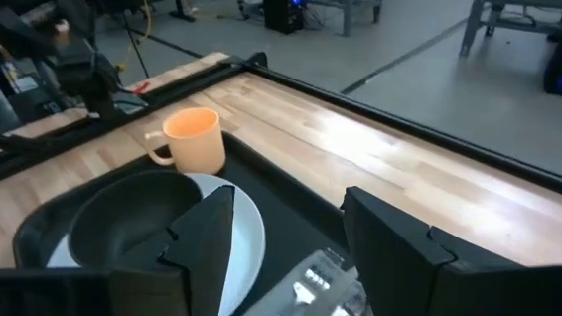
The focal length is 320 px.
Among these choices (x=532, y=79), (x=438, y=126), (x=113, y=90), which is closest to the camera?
(x=113, y=90)

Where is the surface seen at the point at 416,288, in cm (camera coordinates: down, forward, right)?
(2.7, 6.9, 2.8)

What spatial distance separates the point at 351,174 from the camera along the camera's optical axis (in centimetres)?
51.2

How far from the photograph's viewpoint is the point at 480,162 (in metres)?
0.512

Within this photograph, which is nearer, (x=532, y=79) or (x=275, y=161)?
(x=275, y=161)

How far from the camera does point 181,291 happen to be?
0.055 meters

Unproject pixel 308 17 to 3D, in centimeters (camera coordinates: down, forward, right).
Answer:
(-165.8, 377.0, 32.0)

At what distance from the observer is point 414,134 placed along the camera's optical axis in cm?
57.6

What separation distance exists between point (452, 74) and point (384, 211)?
2.932m

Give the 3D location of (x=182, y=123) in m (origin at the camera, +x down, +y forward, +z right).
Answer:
(-0.055, 0.509, -0.159)

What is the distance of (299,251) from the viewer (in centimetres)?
40.4

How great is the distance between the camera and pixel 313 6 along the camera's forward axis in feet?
12.870

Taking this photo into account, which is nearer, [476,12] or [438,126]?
[438,126]

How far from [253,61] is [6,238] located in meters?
0.638

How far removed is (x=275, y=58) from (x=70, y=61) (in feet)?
8.763

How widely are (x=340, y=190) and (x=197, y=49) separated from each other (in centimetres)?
336.4

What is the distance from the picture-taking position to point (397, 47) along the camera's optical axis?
3.072 m

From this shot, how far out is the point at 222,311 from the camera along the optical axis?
341mm

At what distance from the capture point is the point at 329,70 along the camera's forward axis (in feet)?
9.160

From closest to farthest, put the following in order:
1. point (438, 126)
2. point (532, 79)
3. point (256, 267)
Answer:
point (256, 267)
point (438, 126)
point (532, 79)

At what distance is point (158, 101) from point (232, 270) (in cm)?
47.5

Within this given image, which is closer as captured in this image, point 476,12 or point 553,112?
point 553,112

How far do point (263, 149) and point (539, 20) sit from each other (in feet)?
10.485
